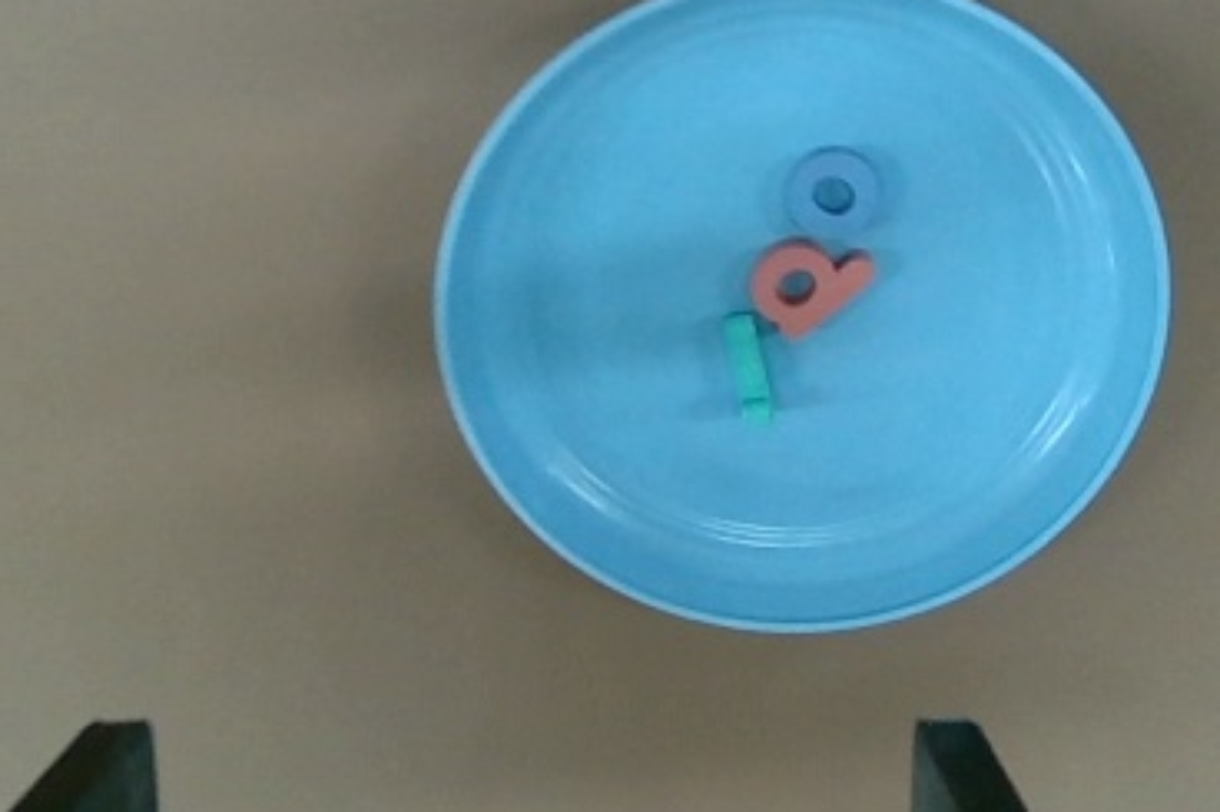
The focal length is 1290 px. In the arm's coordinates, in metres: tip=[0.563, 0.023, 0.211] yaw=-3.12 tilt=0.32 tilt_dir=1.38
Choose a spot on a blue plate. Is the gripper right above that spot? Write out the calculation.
Blue plate: pixel (953, 415)
Where the gripper would land: (632, 191)
Error right in the picture ≈ 0.093 m
Error up in the picture ≈ -0.067 m
Picture right, in the arm's axes = (cos(yaw), sin(yaw)) = (cos(-3.12), sin(-3.12)) = (-1.000, -0.022)
Picture up, in the arm's axes = (-sin(yaw), cos(yaw)) = (0.022, -1.000)
Move = error right × picture right + error up × picture up = 0.093 × (-1.000, -0.022) + (-0.067) × (0.022, -1.000) = (-0.094, 0.065) m
New position = tip + move = (0.563, 0.023) + (-0.094, 0.065) = (0.469, 0.088) m
Length of the move = √((-0.094)² + 0.065²) = 0.114 m
Lined up (within 0.02 m)? 0.114 ≥ 0.02, so no
